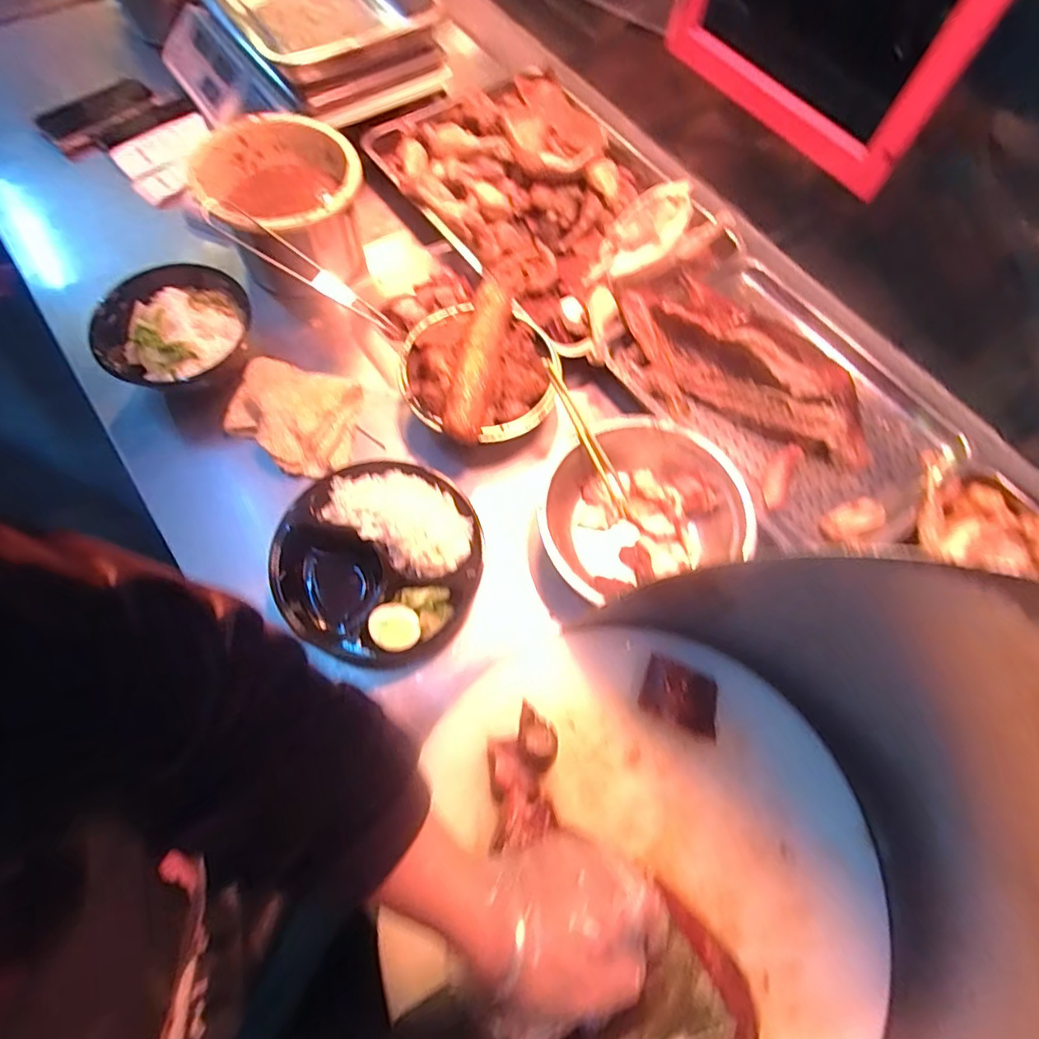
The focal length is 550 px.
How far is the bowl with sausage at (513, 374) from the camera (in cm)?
63.1
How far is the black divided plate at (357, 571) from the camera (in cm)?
57.6
